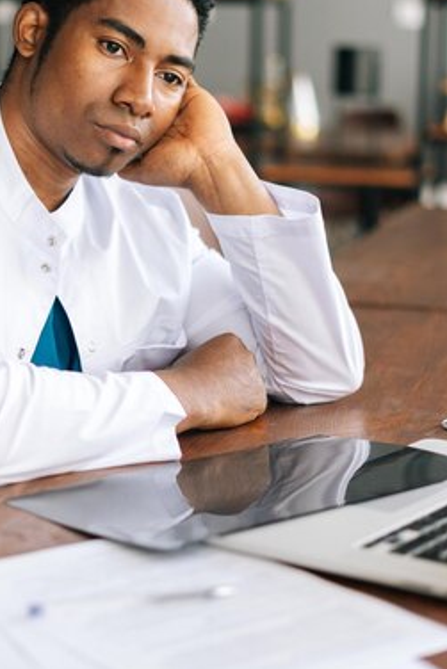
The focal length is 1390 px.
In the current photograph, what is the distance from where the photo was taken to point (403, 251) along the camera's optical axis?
2.84 metres

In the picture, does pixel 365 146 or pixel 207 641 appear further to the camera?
pixel 365 146

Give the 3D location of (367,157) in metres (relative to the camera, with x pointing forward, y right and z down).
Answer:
(6.88, 0.71, -0.88)

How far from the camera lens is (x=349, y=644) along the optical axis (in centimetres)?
81

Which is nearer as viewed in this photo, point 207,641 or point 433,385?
point 207,641

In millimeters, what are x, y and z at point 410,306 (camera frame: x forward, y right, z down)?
(2202, 295, -44)

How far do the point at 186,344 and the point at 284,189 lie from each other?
0.23m

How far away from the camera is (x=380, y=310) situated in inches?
85.2

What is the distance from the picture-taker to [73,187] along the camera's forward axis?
5.23ft

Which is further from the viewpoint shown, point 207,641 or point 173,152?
point 173,152

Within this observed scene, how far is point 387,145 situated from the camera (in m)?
7.92

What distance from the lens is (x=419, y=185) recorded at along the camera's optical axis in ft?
19.2

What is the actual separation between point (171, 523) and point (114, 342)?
57 centimetres

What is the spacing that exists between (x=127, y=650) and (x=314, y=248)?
86 centimetres

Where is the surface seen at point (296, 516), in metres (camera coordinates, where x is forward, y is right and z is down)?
(1.04, 0.05, 0.14)

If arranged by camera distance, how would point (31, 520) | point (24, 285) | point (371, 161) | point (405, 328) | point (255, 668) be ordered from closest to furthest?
1. point (255, 668)
2. point (31, 520)
3. point (24, 285)
4. point (405, 328)
5. point (371, 161)

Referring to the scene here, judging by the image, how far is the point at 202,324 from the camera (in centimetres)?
169

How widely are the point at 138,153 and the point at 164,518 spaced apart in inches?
23.4

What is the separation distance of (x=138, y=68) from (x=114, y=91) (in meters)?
0.03

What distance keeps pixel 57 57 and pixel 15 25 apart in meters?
0.08

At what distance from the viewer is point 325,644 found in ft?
2.64

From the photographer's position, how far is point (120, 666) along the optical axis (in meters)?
0.76

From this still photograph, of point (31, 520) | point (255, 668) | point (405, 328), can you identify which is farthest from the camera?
point (405, 328)
